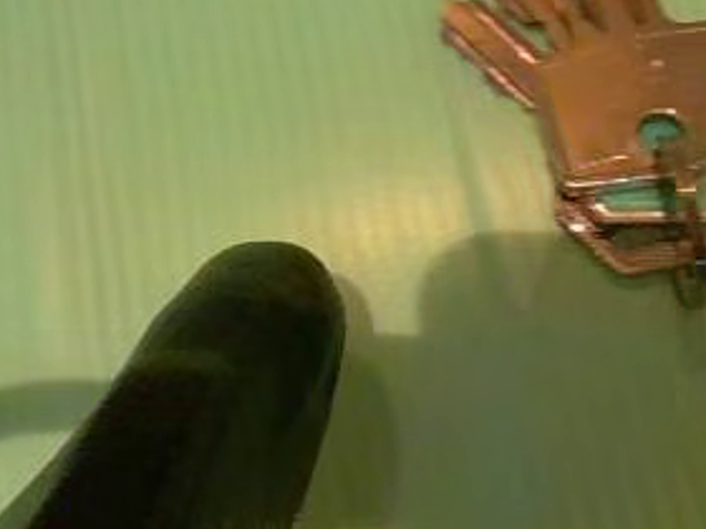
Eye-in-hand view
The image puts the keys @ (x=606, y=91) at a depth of one hundred twenty-five millimetres.
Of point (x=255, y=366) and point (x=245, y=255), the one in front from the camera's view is point (x=255, y=366).
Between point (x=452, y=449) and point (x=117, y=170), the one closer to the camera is point (x=452, y=449).
